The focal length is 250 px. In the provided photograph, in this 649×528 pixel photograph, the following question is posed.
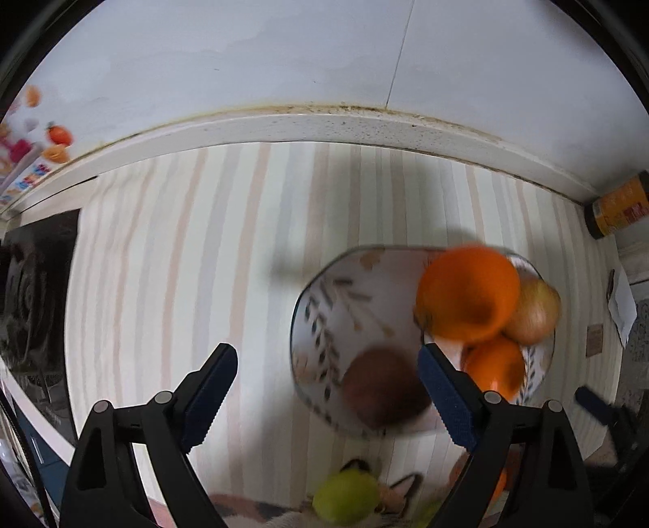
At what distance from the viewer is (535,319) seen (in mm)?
154

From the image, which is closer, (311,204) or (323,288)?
(323,288)

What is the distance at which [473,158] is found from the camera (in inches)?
9.45

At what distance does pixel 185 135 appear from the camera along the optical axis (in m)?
0.224

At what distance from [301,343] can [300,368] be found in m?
0.020

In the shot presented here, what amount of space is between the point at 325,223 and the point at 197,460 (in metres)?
0.286

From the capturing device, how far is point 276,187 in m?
0.239

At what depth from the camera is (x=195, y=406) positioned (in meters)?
0.068

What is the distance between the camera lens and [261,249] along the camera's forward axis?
0.227m

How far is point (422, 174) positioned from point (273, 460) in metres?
0.334

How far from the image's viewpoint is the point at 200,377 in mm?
80

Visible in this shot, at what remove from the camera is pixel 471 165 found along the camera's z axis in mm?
247

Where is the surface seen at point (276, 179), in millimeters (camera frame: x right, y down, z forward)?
(-52, -99, 241)

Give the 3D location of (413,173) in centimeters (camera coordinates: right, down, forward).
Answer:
(9.5, -11.1, 24.3)

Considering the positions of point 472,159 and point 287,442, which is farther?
point 472,159

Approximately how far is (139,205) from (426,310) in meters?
0.331

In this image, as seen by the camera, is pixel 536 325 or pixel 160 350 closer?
pixel 536 325

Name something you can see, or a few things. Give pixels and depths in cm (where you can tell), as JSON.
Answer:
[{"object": "wall ledge", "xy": [284, 126], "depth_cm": 22.7}, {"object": "brown fruit", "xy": [383, 392]}]
